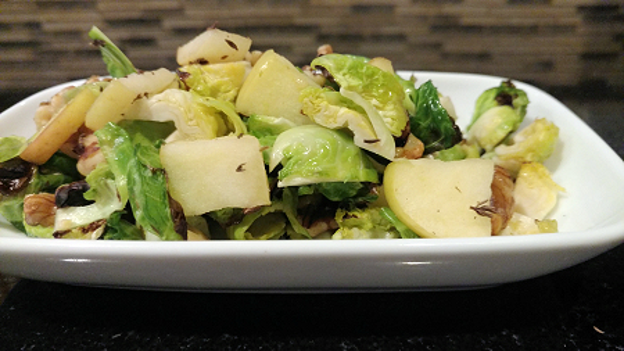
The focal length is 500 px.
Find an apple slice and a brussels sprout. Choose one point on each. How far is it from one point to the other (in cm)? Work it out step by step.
Apple slice: at (215, 174), depth ~ 14.0 cm
Brussels sprout: at (319, 157), depth ~ 14.6 cm
Offset in the image plane ~ 2.9 cm
Depth offset = 14.6 - 14.0 = 0.6 cm
Total distance = sqrt(offset in the image plane**2 + depth offset**2) = sqrt(2.9**2 + 0.6**2) = 3.0 cm
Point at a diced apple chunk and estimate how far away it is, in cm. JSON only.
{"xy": [440, 196], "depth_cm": 14.5}
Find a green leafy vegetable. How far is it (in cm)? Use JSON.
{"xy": [139, 181], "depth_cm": 14.2}
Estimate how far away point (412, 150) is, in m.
0.16
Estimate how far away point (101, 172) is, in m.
0.15
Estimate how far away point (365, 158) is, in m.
0.15
